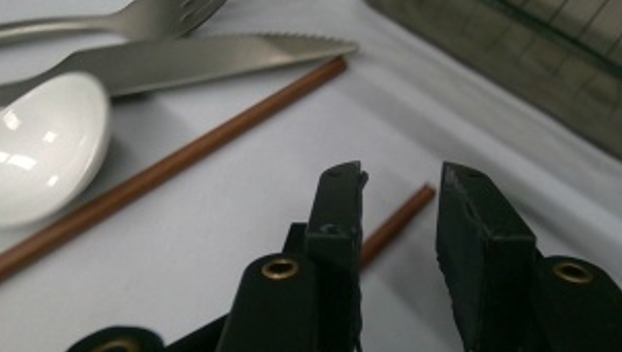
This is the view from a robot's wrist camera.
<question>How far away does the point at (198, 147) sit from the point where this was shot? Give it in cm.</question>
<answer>Around 13.9 centimetres</answer>
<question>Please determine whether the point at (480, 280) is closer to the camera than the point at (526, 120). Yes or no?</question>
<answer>Yes</answer>
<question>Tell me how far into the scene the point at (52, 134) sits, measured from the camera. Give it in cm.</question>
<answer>Around 13.0 centimetres</answer>
